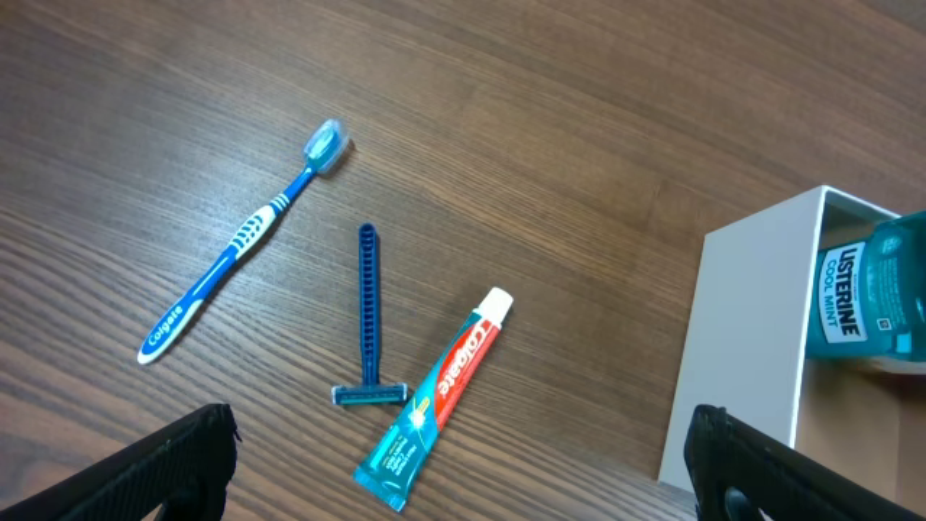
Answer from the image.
**To grab the blue mouthwash bottle at (870,288) from the side while staying clear of the toothpaste tube, approach from its left or right side, camera's view?**
right

**To move the view from the toothpaste tube over to the blue mouthwash bottle at (870,288), should the frame pan right or left?**
right

